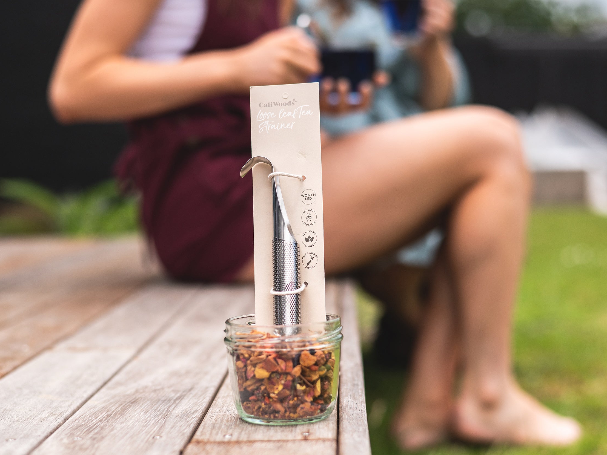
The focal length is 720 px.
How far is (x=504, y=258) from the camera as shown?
4.36 ft

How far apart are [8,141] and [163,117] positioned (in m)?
3.71

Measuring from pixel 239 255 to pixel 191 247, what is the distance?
0.11m

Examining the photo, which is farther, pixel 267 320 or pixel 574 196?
pixel 574 196

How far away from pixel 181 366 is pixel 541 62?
1077cm

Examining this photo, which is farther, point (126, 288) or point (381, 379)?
point (381, 379)

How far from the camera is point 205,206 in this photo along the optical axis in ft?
4.83

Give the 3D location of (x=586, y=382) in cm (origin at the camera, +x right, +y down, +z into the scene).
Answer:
(79, 44, 204)

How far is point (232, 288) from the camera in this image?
1493 mm

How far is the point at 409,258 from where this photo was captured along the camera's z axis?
6.93 ft

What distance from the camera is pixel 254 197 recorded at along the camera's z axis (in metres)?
0.72

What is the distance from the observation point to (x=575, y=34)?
20.0 m

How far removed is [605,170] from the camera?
27.1 feet

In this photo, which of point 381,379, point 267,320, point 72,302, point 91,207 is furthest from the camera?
point 91,207

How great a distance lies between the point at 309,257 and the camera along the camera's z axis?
0.72m

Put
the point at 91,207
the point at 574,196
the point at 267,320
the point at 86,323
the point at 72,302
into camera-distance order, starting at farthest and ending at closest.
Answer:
the point at 574,196, the point at 91,207, the point at 72,302, the point at 86,323, the point at 267,320

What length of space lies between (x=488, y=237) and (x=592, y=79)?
10.6m

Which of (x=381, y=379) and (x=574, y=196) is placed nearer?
(x=381, y=379)

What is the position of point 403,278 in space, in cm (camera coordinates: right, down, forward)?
(27, 14, 197)

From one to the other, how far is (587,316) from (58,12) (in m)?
3.79

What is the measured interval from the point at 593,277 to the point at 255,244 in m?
3.39

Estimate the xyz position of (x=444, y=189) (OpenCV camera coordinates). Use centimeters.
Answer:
(26, -7, 136)

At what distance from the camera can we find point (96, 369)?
0.95m
